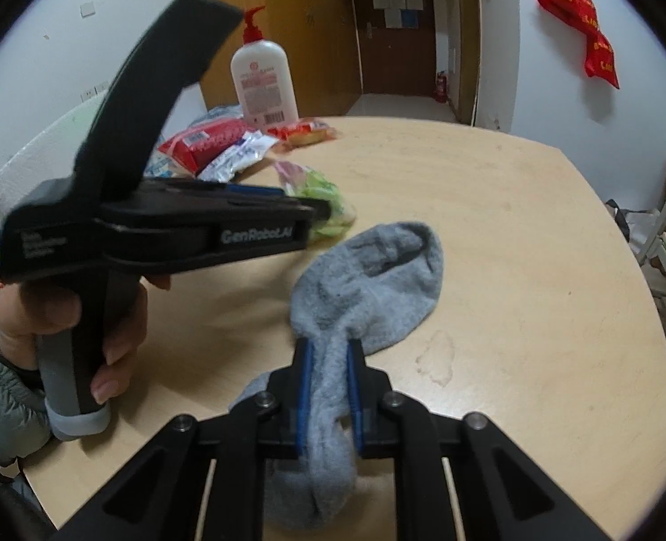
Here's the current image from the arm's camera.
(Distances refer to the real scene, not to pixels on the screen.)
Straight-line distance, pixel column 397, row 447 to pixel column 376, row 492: 5 cm.
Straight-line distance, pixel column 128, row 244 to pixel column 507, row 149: 39 cm.
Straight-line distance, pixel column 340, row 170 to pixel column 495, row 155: 19 cm.
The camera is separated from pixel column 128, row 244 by 6 cm.
